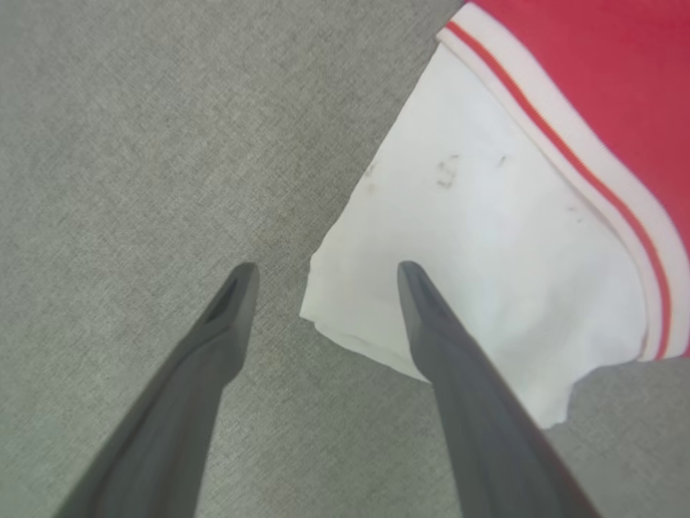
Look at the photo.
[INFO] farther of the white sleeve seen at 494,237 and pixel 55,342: Pixel 55,342.
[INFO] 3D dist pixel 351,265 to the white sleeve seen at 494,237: 0.06 m.
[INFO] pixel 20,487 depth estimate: 0.17 m.
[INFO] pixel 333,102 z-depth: 0.15 m.
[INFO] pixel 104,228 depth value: 0.16 m.
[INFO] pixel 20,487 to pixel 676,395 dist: 0.31 m.
